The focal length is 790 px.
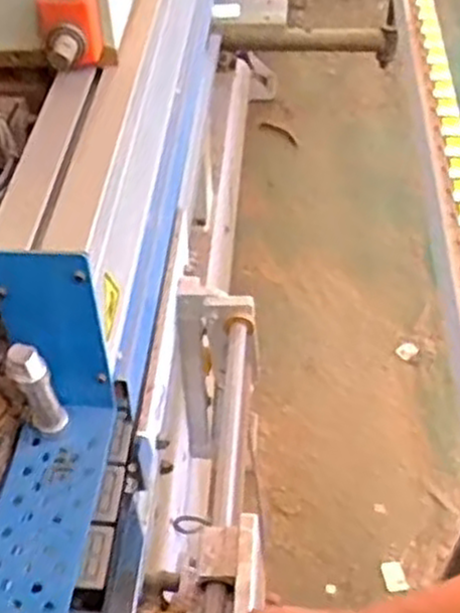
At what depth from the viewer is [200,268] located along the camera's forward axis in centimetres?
137.9

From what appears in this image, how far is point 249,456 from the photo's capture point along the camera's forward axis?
1689 mm

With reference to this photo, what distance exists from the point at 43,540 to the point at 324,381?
133.9cm

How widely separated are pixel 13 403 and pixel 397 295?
1578 mm

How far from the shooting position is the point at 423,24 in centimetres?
131.1

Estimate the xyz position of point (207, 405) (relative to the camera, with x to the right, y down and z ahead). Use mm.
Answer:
(-32, 142, 1124)

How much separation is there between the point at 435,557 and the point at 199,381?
796 mm

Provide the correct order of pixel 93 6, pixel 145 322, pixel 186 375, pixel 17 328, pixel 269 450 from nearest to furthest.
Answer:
pixel 17 328
pixel 93 6
pixel 145 322
pixel 186 375
pixel 269 450

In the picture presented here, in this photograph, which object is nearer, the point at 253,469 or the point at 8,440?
the point at 8,440

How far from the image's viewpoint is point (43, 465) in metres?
0.650

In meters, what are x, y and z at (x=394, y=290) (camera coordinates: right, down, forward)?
(0.432, -0.040, 2.108)

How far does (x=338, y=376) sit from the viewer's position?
1.900 m

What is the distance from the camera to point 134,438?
755mm

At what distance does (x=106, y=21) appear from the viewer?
0.734 metres

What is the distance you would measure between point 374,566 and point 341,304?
2.421 feet

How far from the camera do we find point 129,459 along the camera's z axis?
2.426 ft

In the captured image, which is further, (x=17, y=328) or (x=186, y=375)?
(x=186, y=375)

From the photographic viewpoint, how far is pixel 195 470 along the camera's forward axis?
1.160m

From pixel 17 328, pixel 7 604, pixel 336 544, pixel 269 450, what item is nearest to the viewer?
pixel 7 604

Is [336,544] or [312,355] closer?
[336,544]

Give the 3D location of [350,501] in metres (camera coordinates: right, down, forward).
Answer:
(0.258, 0.419, 1.677)

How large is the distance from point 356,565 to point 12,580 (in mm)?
1108

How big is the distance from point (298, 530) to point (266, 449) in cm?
21.1
